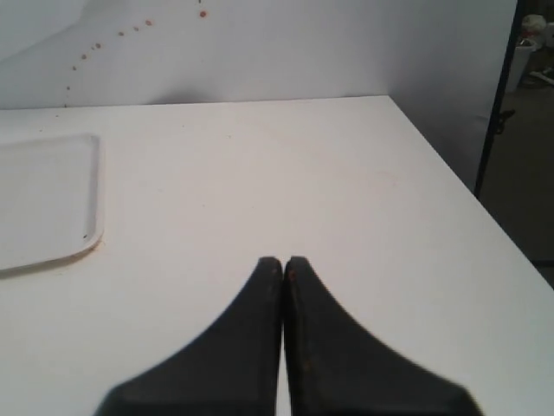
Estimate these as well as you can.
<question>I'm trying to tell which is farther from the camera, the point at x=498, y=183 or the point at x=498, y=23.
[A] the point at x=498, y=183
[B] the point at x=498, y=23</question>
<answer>A</answer>
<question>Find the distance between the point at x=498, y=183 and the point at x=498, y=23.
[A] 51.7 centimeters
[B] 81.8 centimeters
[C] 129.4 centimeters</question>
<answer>C</answer>
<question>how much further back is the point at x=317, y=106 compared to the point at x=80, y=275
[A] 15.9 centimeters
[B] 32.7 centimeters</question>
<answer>B</answer>
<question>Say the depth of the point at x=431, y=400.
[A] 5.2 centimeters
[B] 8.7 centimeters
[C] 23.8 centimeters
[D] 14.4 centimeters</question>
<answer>A</answer>
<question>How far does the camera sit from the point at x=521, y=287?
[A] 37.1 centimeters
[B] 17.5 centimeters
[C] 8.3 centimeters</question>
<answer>A</answer>
